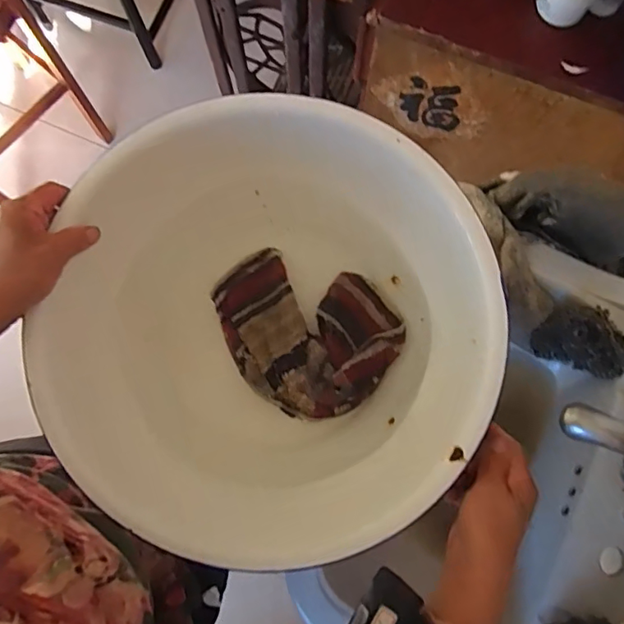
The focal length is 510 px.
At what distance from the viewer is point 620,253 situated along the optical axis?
1.736 ft

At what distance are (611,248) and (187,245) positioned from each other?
1.454 ft

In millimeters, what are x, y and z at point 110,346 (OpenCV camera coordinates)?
(-218, 37, 554)

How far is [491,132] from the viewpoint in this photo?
30.94 inches

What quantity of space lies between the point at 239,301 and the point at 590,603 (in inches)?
17.57

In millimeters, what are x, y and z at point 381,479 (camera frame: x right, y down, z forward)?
(62, 149, 457)

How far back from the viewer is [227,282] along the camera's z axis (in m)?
0.512

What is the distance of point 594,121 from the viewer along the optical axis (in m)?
0.686

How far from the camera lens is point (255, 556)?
39.5 centimetres

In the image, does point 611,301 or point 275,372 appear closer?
point 275,372

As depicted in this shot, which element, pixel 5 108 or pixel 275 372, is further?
pixel 5 108

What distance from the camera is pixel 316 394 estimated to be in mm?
498

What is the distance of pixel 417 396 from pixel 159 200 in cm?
32.0

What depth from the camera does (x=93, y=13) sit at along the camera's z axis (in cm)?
135.0

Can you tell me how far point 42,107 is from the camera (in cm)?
123.8

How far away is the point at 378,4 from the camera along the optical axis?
0.678 m

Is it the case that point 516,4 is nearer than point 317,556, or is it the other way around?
point 317,556

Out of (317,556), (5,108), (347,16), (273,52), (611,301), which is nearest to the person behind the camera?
(317,556)

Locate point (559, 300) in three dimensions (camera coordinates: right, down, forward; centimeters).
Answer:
(27.3, -1.2, 56.4)

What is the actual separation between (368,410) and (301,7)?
0.663 meters

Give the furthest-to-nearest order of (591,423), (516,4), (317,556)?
(516,4) → (591,423) → (317,556)

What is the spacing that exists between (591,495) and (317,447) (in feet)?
0.943

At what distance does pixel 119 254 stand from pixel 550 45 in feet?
1.964
